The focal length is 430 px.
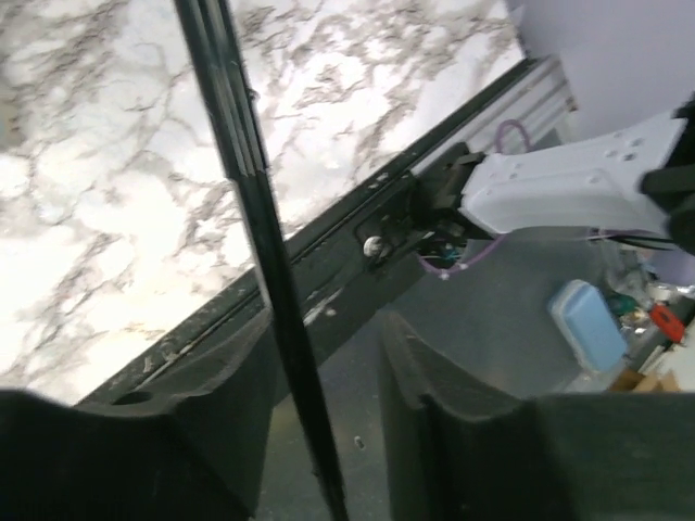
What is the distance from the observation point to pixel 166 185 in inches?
16.73

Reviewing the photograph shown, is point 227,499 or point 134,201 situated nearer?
point 227,499

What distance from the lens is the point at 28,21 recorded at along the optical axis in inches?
14.05

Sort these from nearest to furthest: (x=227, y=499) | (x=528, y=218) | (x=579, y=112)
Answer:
(x=227, y=499) → (x=528, y=218) → (x=579, y=112)

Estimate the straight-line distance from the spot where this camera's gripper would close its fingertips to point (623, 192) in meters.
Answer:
0.234

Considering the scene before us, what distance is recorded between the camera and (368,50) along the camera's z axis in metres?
0.493

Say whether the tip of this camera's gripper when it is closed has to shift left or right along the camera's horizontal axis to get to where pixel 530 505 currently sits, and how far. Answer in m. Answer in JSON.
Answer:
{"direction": "right", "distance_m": 0.021}

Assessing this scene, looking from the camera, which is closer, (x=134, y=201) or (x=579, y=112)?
(x=134, y=201)

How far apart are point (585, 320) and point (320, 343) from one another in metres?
0.431

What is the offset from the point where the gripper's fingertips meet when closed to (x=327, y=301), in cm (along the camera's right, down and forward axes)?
(-2.2, 2.5, 37.4)

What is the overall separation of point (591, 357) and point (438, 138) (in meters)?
0.456

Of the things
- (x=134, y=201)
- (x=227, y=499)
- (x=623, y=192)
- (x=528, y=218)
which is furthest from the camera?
(x=134, y=201)

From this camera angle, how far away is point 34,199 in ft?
1.244

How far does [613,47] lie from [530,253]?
29.4cm

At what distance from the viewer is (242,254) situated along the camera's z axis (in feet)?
1.542

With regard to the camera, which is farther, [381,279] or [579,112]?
[579,112]

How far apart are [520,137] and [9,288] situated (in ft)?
2.091

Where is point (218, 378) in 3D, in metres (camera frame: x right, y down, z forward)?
(-0.026, 0.022, 0.085)

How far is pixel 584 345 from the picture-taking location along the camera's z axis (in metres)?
0.690

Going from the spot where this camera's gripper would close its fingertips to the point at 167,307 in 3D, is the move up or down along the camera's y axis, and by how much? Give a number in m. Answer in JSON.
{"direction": "down", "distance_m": 0.025}

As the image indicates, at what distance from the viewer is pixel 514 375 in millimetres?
692

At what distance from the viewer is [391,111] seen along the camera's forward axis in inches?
20.45

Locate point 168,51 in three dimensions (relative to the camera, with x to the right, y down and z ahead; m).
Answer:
(-0.175, -0.206, 0.405)

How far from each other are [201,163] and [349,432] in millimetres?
386

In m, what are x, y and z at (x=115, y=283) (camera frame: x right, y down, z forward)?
(-0.233, 0.018, 0.420)

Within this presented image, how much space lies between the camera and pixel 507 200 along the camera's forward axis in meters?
0.365

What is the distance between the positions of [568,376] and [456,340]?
0.279 meters
